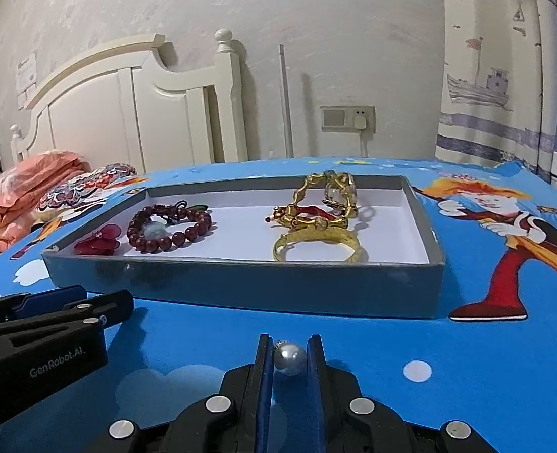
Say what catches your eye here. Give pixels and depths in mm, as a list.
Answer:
- cartoon-print blue cloth (540, 365): 97 mm

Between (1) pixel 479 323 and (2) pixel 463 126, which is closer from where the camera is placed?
(1) pixel 479 323

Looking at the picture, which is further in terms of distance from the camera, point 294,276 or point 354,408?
point 294,276

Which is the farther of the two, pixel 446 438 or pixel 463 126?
pixel 463 126

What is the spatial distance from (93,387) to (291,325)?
0.354ft

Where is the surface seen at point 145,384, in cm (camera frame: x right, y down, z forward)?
(-6.3, 7.1, 12.1)

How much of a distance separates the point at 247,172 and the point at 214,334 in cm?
38.7

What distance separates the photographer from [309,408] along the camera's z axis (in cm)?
10.4

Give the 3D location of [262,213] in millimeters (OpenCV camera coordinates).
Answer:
(-15, -13, 304)

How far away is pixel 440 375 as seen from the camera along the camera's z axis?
0.11 meters

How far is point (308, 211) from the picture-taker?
26.9 cm

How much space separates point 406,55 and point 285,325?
0.99m

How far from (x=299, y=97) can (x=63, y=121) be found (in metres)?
1.15

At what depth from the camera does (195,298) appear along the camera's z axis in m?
0.17

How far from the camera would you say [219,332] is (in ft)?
0.50

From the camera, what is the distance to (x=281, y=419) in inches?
3.97

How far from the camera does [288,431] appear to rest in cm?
9.5

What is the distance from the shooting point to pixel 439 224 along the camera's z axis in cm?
25.5
